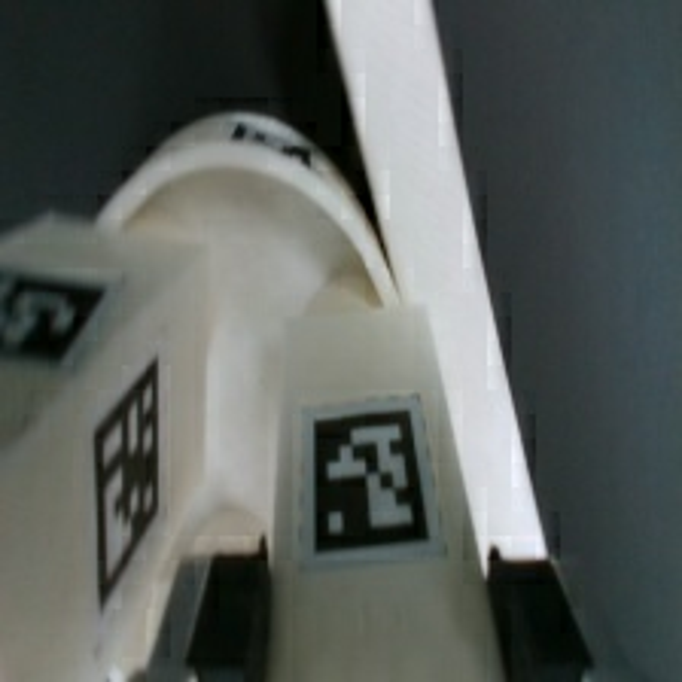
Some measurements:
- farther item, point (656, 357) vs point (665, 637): Point (665, 637)
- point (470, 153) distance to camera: 5.8 inches
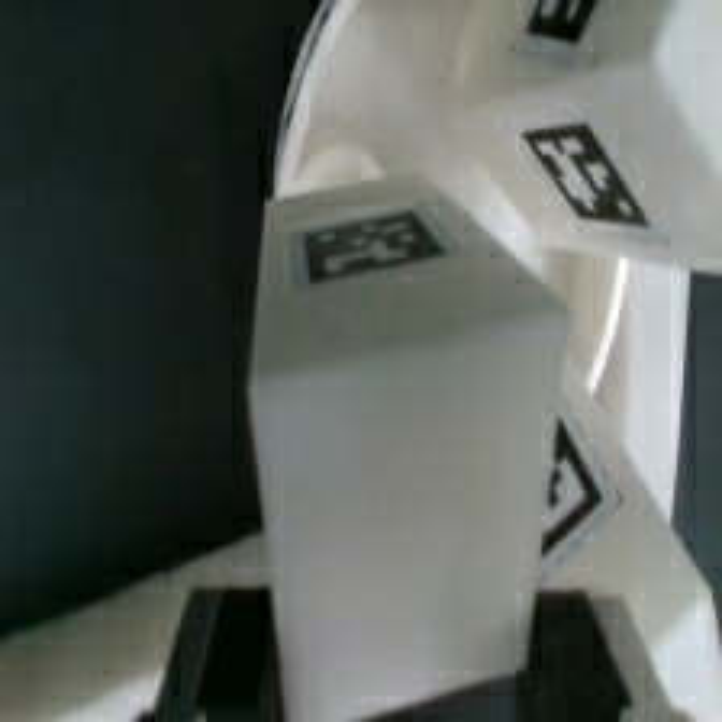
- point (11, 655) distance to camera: 6.4 inches
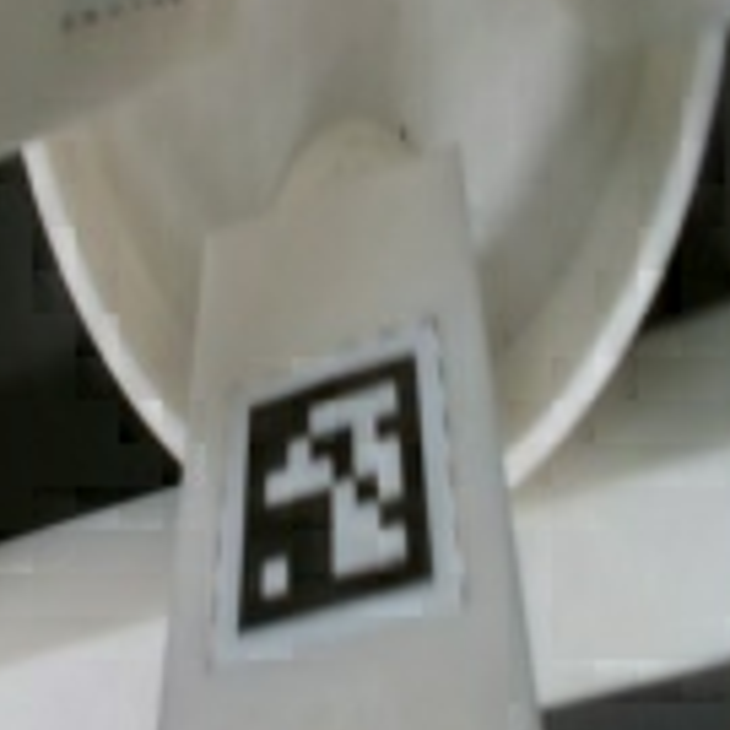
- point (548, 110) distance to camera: 5.8 inches
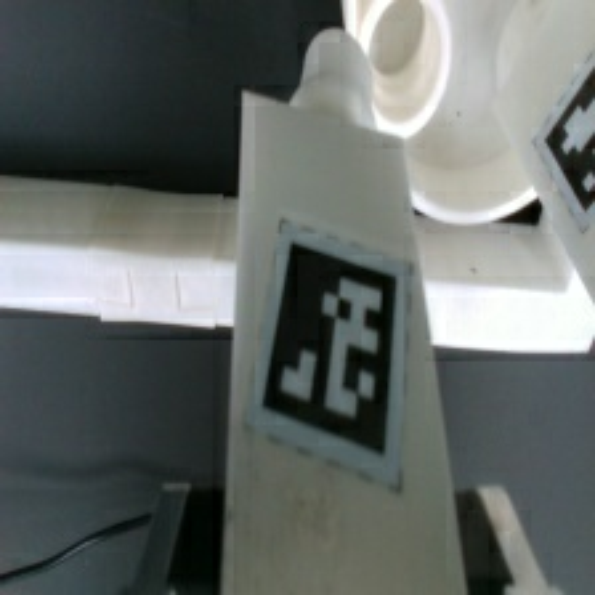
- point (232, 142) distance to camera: 7.6 inches
